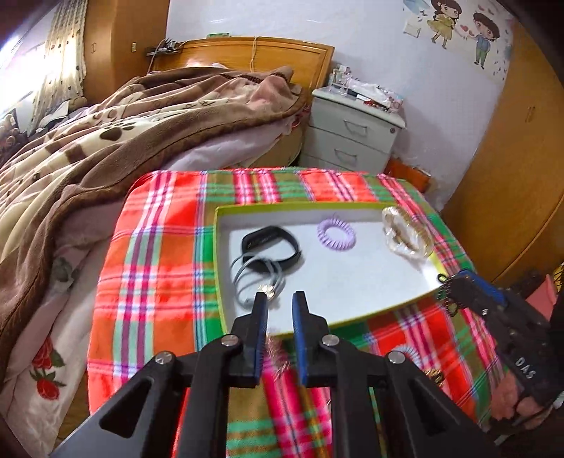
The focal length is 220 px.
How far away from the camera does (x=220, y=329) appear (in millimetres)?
179

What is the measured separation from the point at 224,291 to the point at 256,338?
0.417 feet

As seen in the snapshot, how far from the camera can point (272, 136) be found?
25.25 inches

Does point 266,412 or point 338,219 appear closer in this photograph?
point 266,412

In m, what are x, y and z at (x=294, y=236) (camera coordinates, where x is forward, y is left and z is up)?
(0.246, -0.018, 0.007)

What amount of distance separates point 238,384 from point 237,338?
0.02m

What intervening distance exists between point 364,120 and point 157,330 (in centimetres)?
92.2

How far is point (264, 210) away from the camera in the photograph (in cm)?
25.7

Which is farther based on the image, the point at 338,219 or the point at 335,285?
the point at 338,219

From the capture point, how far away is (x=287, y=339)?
7.08 inches

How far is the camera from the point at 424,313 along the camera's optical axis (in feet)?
0.72

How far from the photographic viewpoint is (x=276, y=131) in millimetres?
652

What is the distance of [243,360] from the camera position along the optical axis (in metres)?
0.07

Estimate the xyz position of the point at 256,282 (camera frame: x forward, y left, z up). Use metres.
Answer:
(0.216, 0.023, -0.041)

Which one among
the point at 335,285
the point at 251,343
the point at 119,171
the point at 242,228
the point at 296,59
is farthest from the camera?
the point at 296,59

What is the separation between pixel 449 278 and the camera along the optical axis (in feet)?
0.43

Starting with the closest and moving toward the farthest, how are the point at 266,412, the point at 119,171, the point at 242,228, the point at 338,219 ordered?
the point at 266,412 → the point at 242,228 → the point at 338,219 → the point at 119,171

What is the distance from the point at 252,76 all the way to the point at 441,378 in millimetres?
1189

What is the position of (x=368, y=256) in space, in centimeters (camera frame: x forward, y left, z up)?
(26.4, -11.6, -1.9)

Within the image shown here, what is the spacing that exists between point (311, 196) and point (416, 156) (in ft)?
3.45

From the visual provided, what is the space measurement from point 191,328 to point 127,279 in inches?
3.64

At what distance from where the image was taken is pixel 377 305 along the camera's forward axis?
0.713ft

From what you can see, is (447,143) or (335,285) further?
(447,143)
